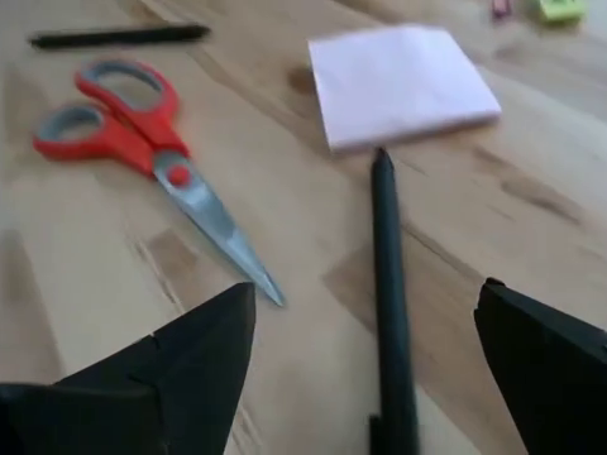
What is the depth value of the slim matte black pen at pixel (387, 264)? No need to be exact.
13 centimetres.
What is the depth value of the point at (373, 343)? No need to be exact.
12 centimetres.
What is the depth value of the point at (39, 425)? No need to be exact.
4 centimetres.
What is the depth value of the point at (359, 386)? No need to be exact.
11 centimetres.
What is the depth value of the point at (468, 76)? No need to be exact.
18 centimetres.
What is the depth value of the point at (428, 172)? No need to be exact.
16 centimetres.
